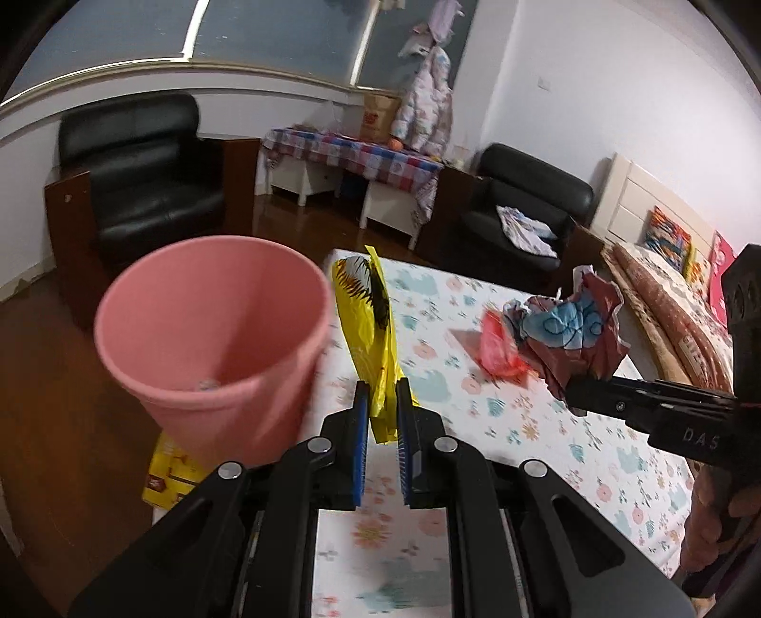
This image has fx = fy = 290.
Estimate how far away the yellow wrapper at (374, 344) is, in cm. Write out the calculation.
Physical size ≈ 2.1 cm
Opposite edges: (349, 349), (395, 340)
Size in pixels = √((395 - 349)² + (349 - 340)²) = 47 px
Distance from the camera = focal length × physical size / size in pixels = 290 × 2.1 / 47 = 13.0 cm
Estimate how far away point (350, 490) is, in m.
0.066
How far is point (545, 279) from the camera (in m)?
1.238
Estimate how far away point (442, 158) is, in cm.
174.5
